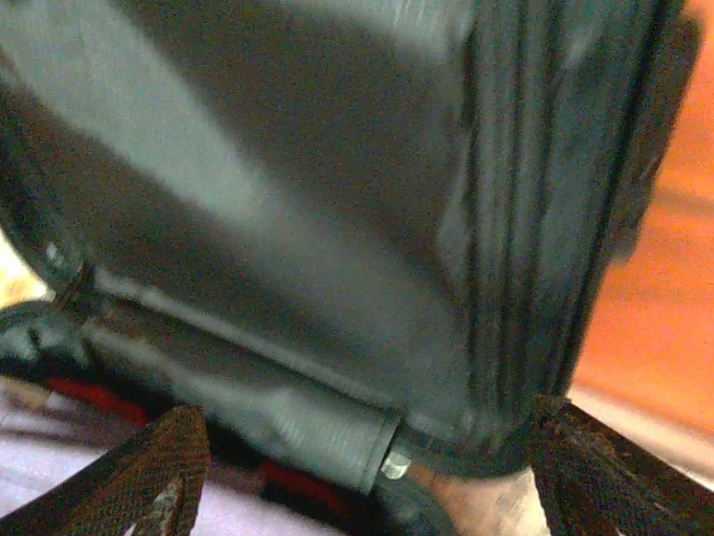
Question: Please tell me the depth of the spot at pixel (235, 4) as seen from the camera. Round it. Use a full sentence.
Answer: The depth of the spot at pixel (235, 4) is 16 centimetres.

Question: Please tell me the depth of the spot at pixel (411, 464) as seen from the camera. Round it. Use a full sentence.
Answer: The depth of the spot at pixel (411, 464) is 24 centimetres.

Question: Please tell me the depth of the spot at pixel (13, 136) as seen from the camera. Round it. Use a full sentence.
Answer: The depth of the spot at pixel (13, 136) is 28 centimetres.

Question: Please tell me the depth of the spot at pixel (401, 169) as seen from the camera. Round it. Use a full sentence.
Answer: The depth of the spot at pixel (401, 169) is 16 centimetres.

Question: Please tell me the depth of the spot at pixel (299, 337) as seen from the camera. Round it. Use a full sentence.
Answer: The depth of the spot at pixel (299, 337) is 26 centimetres.

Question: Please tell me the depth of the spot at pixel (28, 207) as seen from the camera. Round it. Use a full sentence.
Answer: The depth of the spot at pixel (28, 207) is 32 centimetres.

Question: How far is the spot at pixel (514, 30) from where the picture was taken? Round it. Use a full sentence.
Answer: The scene depth at the spot at pixel (514, 30) is 12 centimetres.

